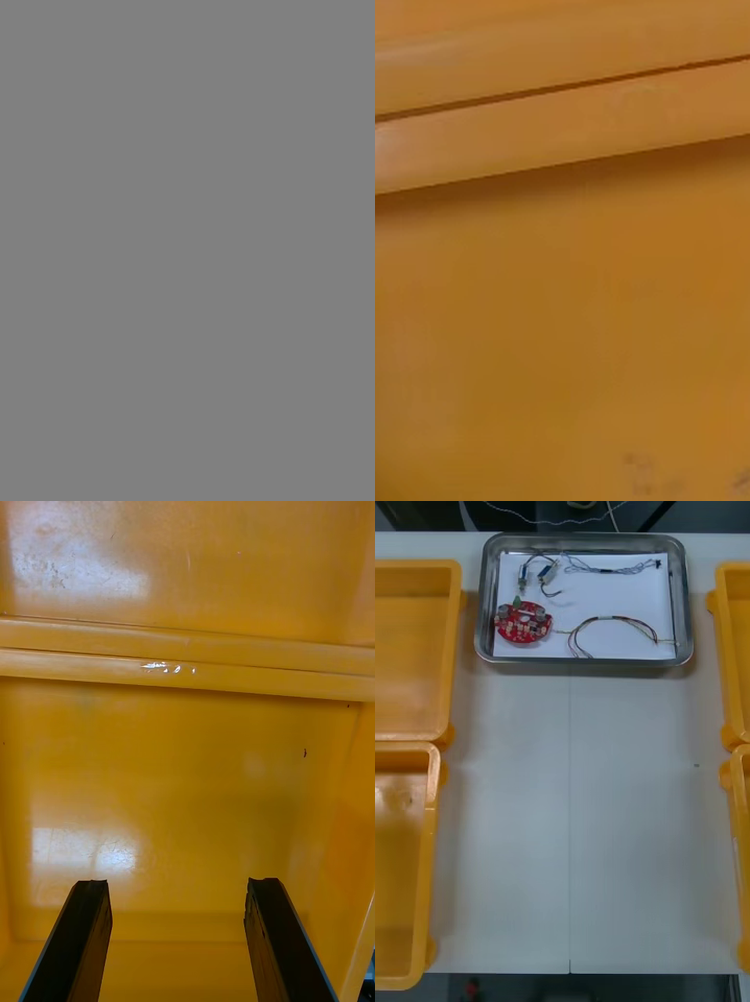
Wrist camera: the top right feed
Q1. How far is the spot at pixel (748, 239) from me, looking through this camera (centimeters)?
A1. 22.6 cm.

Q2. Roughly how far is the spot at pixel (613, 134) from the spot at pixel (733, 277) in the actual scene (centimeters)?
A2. 8.5 cm.

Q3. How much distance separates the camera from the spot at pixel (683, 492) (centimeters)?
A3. 24.7 cm.

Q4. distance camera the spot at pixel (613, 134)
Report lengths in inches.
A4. 6.4 in.

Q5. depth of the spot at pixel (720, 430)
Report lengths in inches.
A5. 9.5 in.

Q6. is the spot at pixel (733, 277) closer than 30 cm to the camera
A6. Yes.

